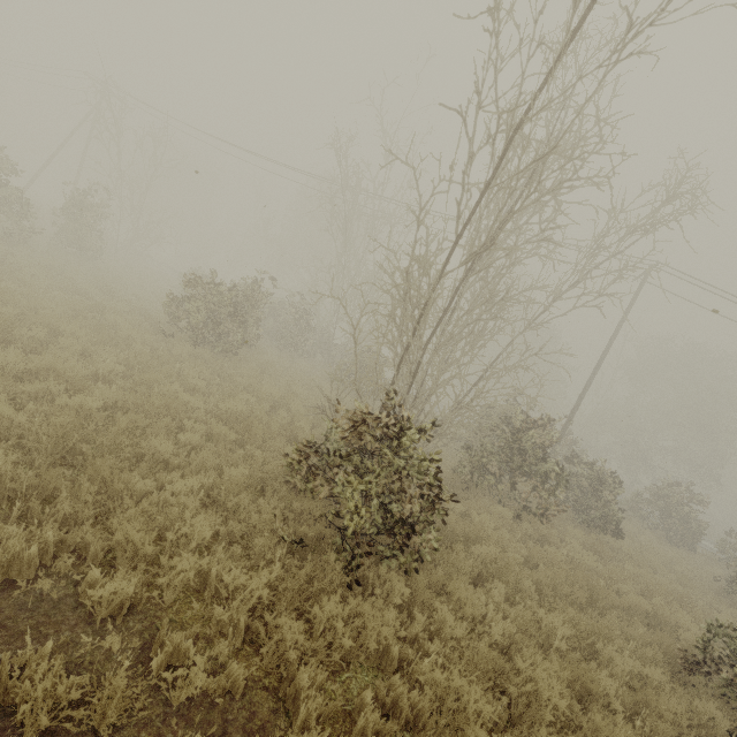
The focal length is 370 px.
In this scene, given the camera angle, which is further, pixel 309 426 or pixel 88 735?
pixel 309 426

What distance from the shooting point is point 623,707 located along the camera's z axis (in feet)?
16.9

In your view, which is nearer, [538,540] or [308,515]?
[308,515]

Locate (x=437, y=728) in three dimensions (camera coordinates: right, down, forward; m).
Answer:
(0.70, 3.66, 3.75)

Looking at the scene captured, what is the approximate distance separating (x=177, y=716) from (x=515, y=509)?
10.4 metres

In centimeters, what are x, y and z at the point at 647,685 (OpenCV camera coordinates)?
(431, 490, 569)

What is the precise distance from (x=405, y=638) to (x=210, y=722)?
257cm

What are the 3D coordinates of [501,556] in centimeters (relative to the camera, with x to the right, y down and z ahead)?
(254, 360, 704)

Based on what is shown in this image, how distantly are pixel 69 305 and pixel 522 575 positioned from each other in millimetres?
13438

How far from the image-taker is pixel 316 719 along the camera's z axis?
3.09m

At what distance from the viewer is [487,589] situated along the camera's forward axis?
6.58m

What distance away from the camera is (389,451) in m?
5.45

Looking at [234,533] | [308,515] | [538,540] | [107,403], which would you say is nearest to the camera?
[234,533]

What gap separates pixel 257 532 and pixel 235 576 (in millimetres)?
907

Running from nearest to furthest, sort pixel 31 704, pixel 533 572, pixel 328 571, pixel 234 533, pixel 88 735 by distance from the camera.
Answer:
pixel 31 704
pixel 88 735
pixel 328 571
pixel 234 533
pixel 533 572

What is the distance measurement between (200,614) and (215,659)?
0.51m

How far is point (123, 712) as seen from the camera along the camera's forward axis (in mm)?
2701

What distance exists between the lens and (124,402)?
265 inches

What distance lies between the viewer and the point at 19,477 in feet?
13.8

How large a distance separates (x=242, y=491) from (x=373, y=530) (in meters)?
1.99

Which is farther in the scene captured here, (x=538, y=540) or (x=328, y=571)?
(x=538, y=540)

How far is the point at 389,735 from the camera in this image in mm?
3568
